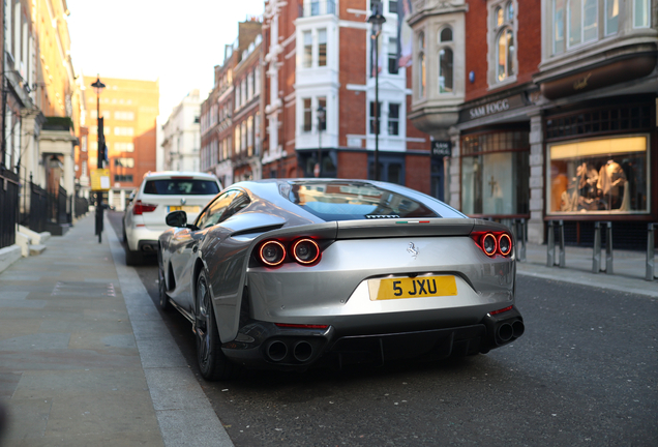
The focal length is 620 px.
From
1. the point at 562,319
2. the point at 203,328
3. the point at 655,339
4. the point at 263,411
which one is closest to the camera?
the point at 263,411

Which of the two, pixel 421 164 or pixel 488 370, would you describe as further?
pixel 421 164

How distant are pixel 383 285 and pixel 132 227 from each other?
327 inches

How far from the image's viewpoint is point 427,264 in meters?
3.59

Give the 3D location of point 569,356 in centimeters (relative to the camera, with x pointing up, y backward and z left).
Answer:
(-100, -467, -182)

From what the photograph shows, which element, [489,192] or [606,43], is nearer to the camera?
[606,43]

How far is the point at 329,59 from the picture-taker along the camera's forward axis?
120 ft

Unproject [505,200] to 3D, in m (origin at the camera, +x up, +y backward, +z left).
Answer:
(0.77, -20.58, -5.87)

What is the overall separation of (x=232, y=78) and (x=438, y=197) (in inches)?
1101

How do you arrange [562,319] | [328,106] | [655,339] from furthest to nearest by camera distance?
[328,106], [562,319], [655,339]

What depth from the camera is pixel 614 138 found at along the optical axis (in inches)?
623

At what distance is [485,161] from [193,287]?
17977 mm

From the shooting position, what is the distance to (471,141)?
71.9 feet

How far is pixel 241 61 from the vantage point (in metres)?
53.7

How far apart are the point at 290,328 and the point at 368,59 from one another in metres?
35.6

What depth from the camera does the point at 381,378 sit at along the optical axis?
406 cm

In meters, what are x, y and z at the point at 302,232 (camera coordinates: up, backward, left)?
(-0.05, -3.45, 0.15)

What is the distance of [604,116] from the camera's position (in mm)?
16031

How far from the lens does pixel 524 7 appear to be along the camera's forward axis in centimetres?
1908

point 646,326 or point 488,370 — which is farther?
point 646,326

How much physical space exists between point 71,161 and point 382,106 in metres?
18.3

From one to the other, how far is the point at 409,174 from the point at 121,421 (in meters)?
35.3

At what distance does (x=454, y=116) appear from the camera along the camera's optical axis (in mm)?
22266
